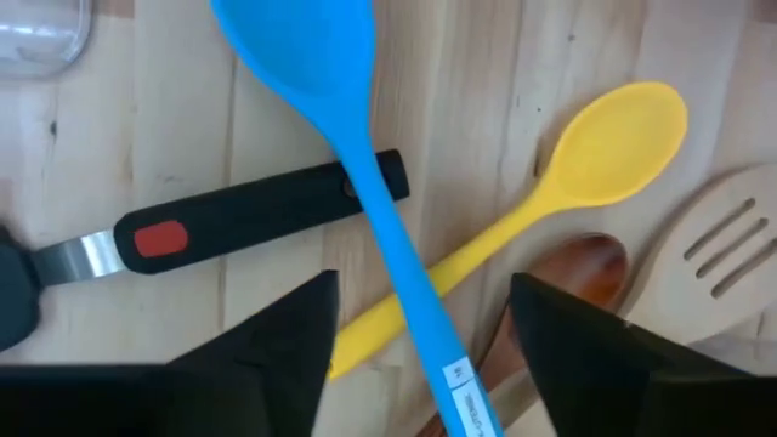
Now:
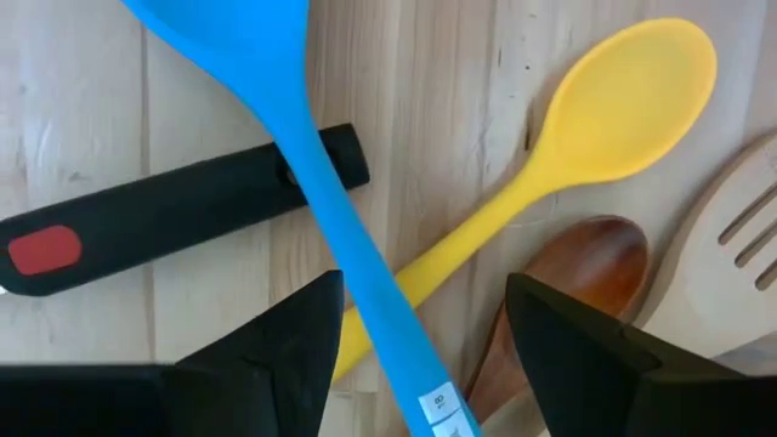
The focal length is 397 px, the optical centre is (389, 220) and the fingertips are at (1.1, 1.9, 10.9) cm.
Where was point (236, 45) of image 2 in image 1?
[319, 91]
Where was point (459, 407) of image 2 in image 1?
[472, 377]
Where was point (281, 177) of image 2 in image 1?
[341, 190]
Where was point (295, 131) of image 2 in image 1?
[357, 154]
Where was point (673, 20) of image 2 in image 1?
[655, 83]
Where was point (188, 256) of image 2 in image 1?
[257, 249]
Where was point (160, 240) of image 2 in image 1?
[246, 236]
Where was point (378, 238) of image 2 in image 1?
[415, 241]
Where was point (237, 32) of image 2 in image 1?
[320, 80]
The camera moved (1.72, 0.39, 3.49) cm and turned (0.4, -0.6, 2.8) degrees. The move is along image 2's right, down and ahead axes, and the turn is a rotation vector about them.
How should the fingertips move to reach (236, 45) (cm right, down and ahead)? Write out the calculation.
In image 1: (319, 91)
Lens distortion: small
With the camera's turn undone = (319, 91) rotated by (-0.4, 0.6, -2.8) degrees = (317, 98)
Parallax in x = 317 − 236 = 81 px
Pixels from centre = 317 − 389 = -72 px
Depth = (focal length × move right − pixels from centre × move ahead) / parallax = (397 × 1.72 − (-72) × 3.49) / 81 = (682.84 − (-251.28)) / 81 = 934.12 / 81 = 11.5 cm
Right of the camera = (x − centre x) × depth / focal length = (236 − 389) × 11.5 / 397 = -4.4 cm
Down from the camera = (y − centre y) × depth / focal length = (45 − 220) × 11.5 / 397 = -5.1 cm
Offset = (right, down, depth) − fingertips = (-4.4, -5.1, 11.5) − (1.1, 1.9, 10.9) = (-5.5, -7.0, 0.6) cm
Between the fingers? no
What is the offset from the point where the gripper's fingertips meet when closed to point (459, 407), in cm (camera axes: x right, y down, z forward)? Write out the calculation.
In image 1: (472, 377)
Lens distortion: small
With the camera's turn undone = (472, 377) rotated by (-0.4, 0.6, -2.8) degrees = (484, 376)
Parallax in y = 376 − 407 = -31 px
Pixels from centre = 376 − 220 = 156 px
Depth = (focal length × move down − pixels from centre × move ahead) / parallax = (397 × 0.39 − 156 × 3.49) / (-31) = (154.83 − 544.44) / (-31) = -389.61 / (-31) = 12.6 cm
Right of the camera = (x − centre x) × depth / focal length = (459 − 389) × 12.6 / 397 = 2.2 cm
Down from the camera = (y − centre y) × depth / focal length = (407 − 220) × 12.6 / 397 = 5.9 cm
Offset = (right, down, depth) − fingertips = (2.2, 5.9, 12.6) − (1.1, 1.9, 10.9) = (1.1, 4.0, 1.7) cm
Between the fingers? no
